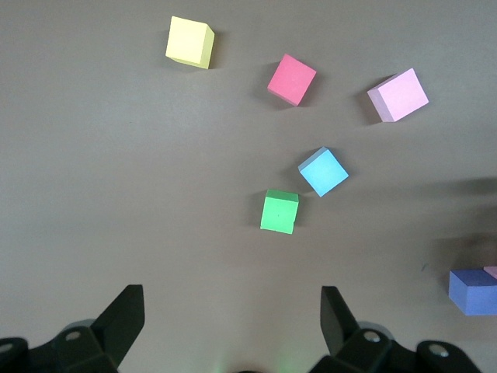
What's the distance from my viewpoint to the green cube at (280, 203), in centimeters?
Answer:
It's about 53.7 cm away.
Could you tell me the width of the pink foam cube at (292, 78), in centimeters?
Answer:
I'd put it at 5.8 cm.
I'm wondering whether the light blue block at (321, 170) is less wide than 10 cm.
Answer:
Yes.
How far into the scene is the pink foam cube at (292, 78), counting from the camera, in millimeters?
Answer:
It's about 490 mm away.
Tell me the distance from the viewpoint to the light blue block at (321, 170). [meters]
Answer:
Approximately 0.518 m.
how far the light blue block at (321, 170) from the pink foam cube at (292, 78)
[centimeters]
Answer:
Roughly 16.1 cm in a straight line.
